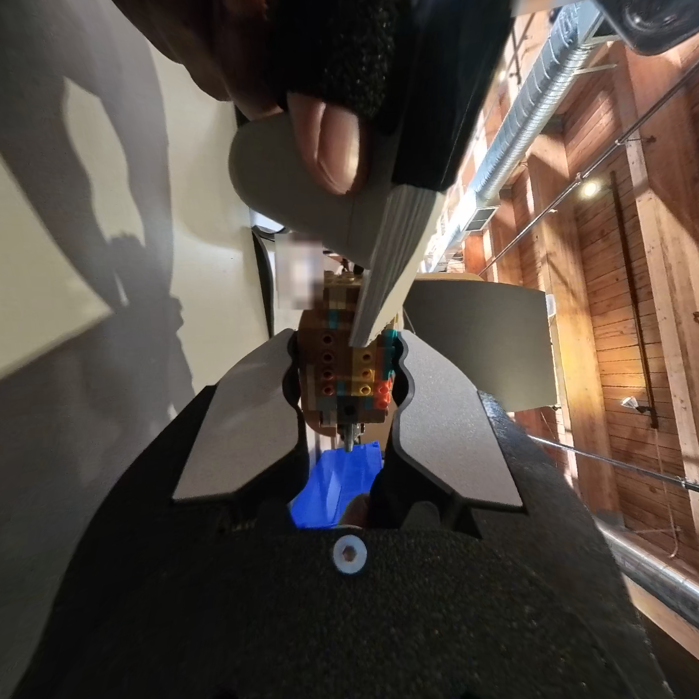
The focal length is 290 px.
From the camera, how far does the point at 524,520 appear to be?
60 millimetres

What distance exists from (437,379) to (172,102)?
18.7 centimetres

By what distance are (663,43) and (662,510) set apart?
12.920 feet

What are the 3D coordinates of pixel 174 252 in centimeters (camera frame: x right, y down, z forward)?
(-8.5, -4.7, 14.3)

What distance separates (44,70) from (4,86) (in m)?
0.017

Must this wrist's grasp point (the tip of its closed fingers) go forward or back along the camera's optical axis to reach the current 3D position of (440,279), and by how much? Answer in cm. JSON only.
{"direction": "forward", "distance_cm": 47.8}

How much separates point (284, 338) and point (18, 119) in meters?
0.094

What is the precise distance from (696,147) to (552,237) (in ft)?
4.219

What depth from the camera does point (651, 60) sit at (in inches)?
88.59

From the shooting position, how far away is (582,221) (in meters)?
3.329

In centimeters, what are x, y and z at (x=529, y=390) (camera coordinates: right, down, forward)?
(40.8, 9.3, 66.6)

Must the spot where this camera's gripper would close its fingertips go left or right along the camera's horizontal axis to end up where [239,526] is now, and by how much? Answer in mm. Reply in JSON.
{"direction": "left", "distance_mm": 24}

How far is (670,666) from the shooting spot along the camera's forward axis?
1956 mm

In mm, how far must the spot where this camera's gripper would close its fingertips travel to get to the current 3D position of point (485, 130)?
6091

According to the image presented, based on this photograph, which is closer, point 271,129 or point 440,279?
point 271,129

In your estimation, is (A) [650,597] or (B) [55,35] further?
(A) [650,597]

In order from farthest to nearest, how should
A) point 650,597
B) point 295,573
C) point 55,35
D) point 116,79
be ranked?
point 650,597, point 116,79, point 55,35, point 295,573

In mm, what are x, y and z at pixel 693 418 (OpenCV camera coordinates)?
(2325, 464, 1981)

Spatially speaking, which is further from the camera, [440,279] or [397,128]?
[440,279]

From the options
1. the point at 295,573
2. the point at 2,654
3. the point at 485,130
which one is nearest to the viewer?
the point at 295,573

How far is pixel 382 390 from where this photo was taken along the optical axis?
0.419 ft

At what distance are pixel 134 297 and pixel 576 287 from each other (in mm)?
4256

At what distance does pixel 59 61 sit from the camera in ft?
0.302

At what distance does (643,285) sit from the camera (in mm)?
2662

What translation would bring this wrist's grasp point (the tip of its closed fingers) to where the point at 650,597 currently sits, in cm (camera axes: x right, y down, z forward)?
(222.9, 184.1, 202.5)

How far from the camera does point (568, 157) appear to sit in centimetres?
347.0

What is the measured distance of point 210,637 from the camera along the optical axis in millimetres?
41
